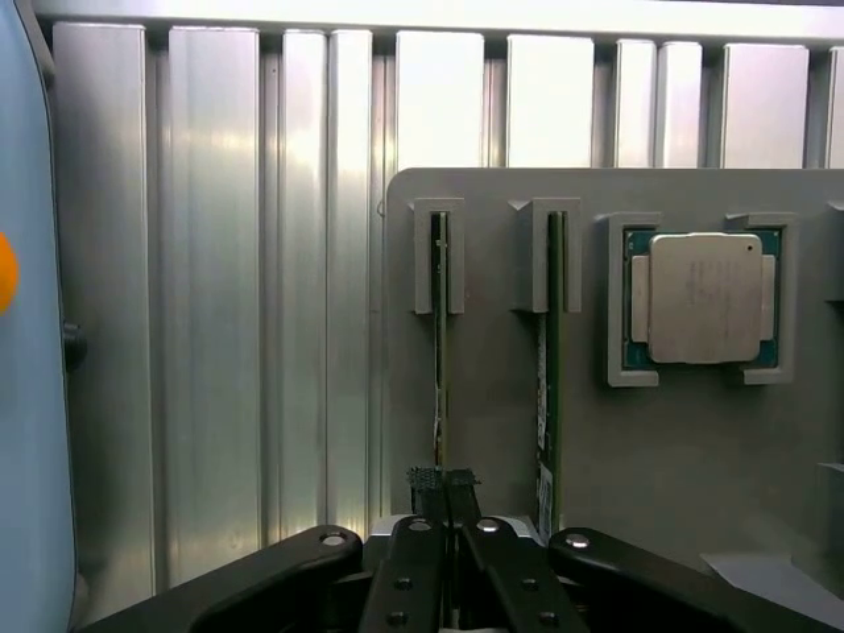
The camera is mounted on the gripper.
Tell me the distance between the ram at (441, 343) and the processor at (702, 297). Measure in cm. 8.8
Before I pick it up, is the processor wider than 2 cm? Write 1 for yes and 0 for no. 1
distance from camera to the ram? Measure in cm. 16.7
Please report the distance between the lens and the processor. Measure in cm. 17.0
